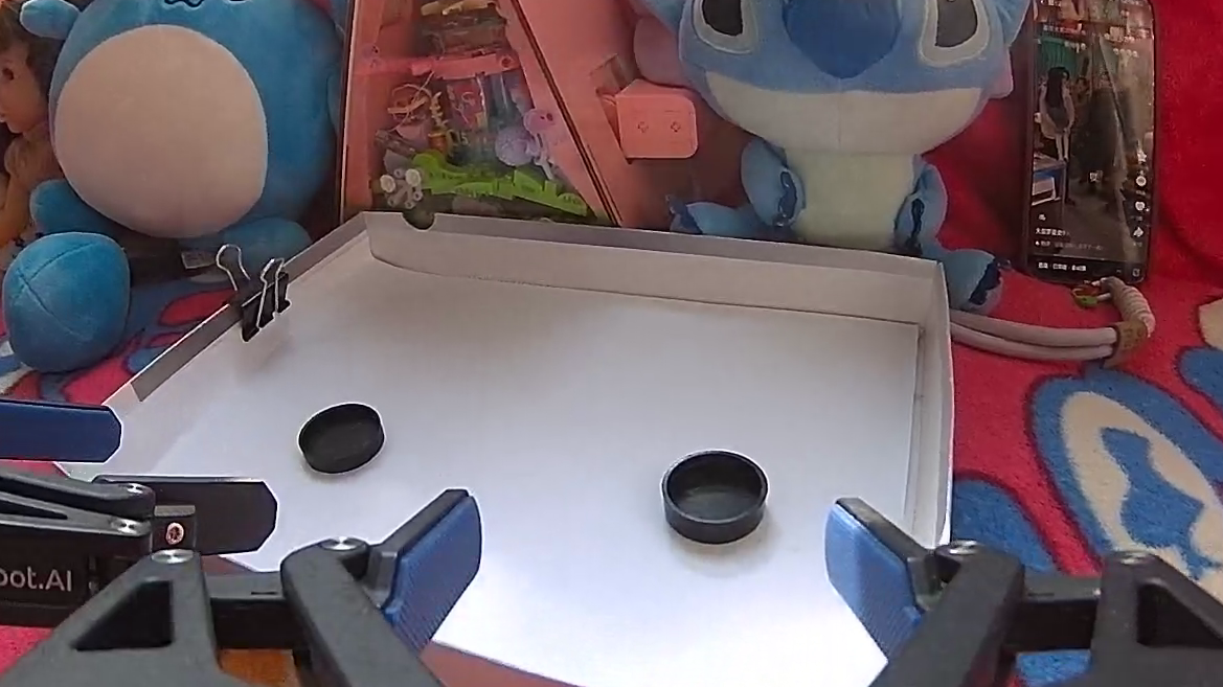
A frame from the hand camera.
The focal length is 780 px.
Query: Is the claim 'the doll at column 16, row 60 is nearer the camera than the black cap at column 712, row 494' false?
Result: yes
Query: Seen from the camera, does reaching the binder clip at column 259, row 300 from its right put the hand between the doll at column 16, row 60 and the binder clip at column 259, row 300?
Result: no
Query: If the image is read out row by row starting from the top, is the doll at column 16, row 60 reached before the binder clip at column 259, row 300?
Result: yes
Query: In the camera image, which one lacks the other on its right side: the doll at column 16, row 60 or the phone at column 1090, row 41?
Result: the phone
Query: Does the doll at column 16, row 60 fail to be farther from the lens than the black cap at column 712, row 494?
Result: no
